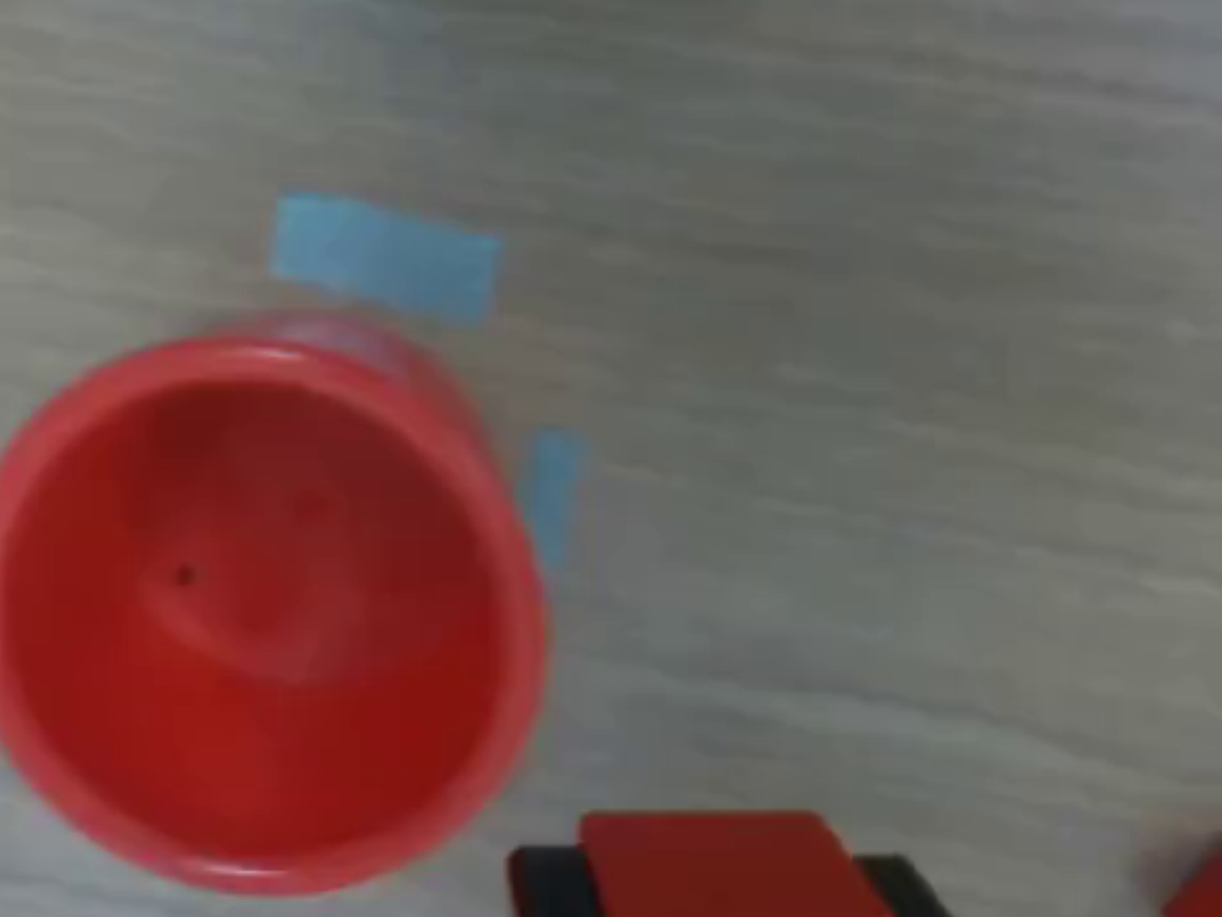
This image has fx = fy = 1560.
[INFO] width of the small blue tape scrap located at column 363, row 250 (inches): 0.7
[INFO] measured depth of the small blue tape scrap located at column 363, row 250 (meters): 0.310
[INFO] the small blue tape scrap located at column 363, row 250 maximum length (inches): 1.8
